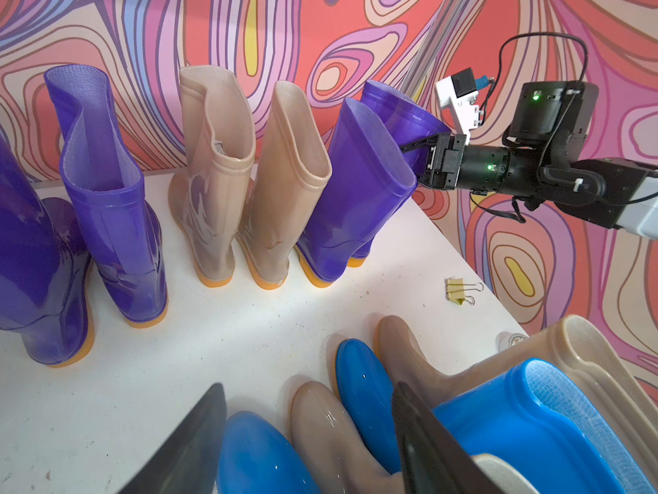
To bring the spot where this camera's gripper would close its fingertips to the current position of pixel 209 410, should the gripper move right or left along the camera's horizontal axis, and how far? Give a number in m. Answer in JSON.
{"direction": "left", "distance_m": 0.027}

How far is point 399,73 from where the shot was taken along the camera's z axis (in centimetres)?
75.1

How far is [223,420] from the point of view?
92mm

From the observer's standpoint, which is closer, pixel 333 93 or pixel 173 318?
pixel 173 318

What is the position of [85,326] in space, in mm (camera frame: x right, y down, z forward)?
(-305, 93, 323)

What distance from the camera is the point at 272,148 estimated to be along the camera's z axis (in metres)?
0.327

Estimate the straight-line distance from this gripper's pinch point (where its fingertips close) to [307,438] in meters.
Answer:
0.309

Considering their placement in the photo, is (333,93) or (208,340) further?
(333,93)

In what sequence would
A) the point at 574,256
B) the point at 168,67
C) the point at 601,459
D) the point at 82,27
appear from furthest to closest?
1. the point at 574,256
2. the point at 168,67
3. the point at 82,27
4. the point at 601,459

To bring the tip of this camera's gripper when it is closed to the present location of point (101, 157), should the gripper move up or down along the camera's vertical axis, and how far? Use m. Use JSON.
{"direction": "up", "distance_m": 0.113}

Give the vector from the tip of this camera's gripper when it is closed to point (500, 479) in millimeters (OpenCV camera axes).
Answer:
(106, 77, 74)

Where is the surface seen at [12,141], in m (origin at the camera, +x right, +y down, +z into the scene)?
(-0.500, -0.156, 0.396)

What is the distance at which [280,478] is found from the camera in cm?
30.0

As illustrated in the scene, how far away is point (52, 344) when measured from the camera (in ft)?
0.881

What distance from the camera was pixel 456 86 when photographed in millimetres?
375

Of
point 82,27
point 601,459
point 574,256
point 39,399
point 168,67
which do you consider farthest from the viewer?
point 574,256

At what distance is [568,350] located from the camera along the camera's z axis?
250mm

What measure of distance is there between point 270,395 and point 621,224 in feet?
1.473

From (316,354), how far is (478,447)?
25.3 centimetres

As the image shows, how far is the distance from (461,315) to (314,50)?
0.612m

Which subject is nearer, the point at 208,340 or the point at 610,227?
the point at 610,227

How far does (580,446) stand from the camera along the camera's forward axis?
0.206 meters

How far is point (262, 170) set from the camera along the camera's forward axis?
14.27 inches

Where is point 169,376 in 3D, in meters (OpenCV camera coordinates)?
(-0.215, 0.163, 0.356)

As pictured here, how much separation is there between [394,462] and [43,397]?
41.3cm

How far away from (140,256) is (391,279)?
0.475m

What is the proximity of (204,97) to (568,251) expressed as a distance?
2.337 feet
